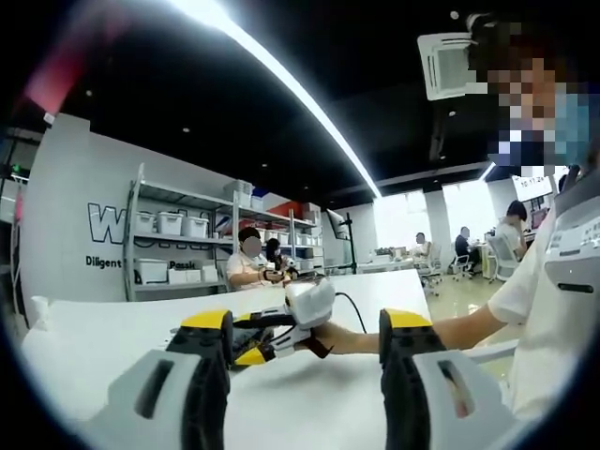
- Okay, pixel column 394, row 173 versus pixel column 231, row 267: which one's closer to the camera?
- pixel column 231, row 267
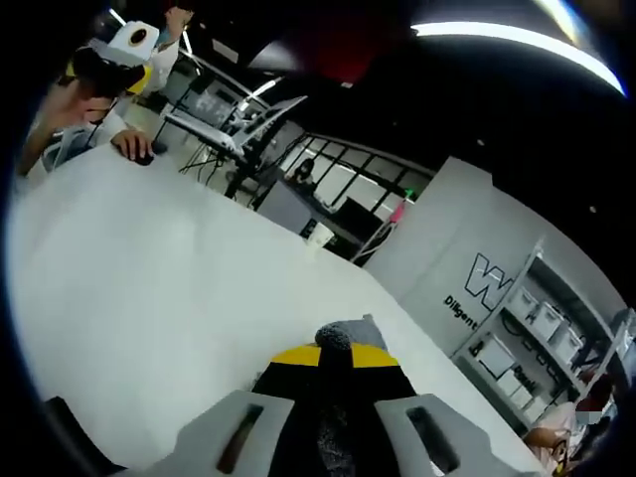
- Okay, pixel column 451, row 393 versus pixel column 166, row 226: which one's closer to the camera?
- pixel column 166, row 226
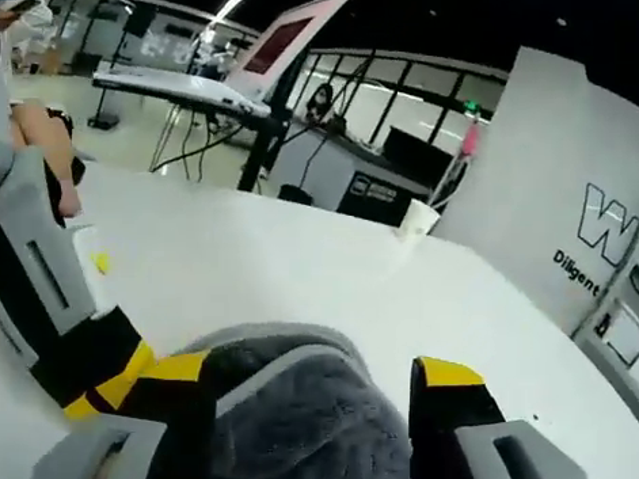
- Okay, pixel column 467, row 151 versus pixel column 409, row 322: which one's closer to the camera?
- pixel column 409, row 322
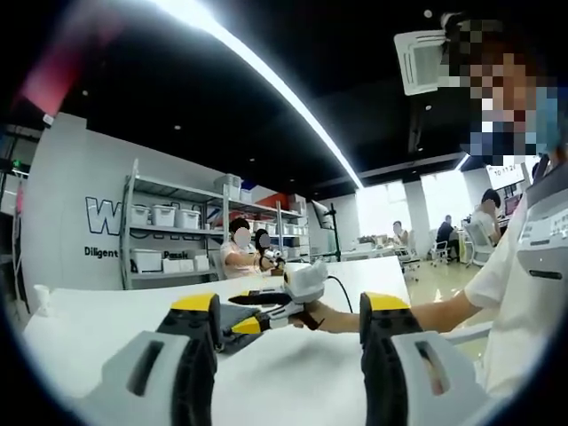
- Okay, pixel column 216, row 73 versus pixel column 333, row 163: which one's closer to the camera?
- pixel column 216, row 73
